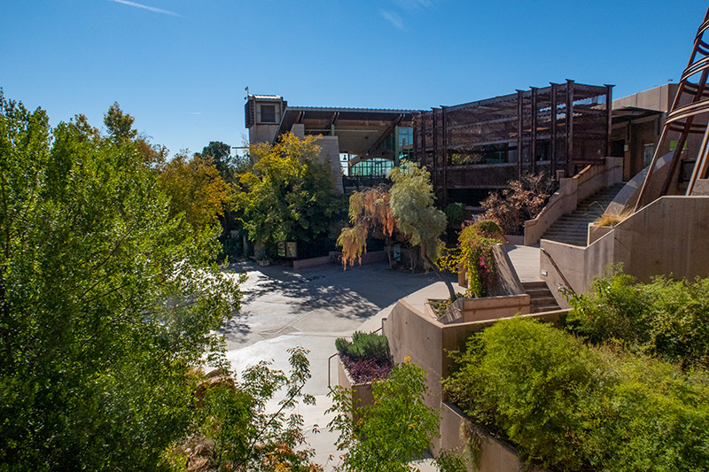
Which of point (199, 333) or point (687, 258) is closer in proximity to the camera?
point (199, 333)

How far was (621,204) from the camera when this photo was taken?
15586mm

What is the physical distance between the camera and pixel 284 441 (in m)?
5.40

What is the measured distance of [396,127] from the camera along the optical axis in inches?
1490

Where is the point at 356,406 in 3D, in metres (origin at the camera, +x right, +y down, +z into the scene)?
(0.05, 3.85, 9.52)

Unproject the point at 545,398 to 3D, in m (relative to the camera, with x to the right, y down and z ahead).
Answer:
(2.20, 1.86, 4.83)

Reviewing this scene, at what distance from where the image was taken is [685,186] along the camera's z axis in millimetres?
13469

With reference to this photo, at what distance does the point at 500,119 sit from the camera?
23.6 metres

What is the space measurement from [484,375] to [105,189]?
5479mm

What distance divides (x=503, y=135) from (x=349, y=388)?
19629mm

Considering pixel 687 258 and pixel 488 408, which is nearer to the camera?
pixel 488 408

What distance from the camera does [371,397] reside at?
959cm

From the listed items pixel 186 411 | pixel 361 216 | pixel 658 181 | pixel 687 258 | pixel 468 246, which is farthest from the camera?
pixel 361 216

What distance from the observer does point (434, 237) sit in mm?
19531

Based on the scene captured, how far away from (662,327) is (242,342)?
12255 mm

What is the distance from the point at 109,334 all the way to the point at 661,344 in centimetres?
705

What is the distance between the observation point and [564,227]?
17.7 meters

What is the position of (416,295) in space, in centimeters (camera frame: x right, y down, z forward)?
(243, 234, 1656)

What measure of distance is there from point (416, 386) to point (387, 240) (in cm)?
1870

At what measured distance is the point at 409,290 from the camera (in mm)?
19750

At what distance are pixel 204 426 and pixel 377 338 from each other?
7.00m

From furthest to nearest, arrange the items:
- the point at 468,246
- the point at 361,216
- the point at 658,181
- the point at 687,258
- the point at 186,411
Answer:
the point at 361,216 → the point at 658,181 → the point at 468,246 → the point at 687,258 → the point at 186,411
